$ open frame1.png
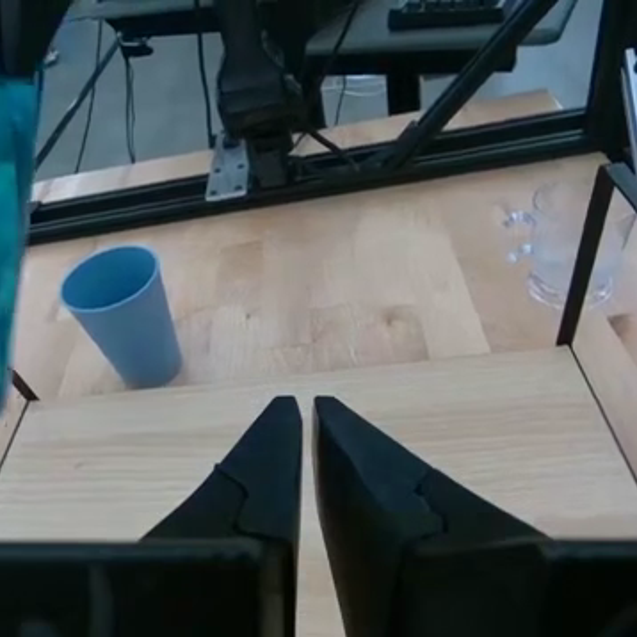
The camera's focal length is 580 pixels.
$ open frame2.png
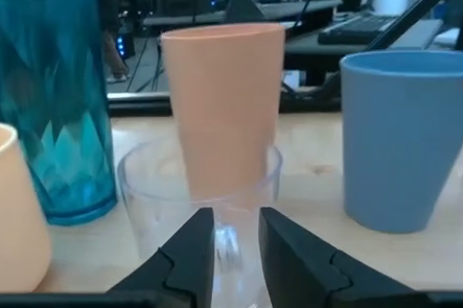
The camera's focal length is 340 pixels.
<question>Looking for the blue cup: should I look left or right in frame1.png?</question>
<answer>Left</answer>
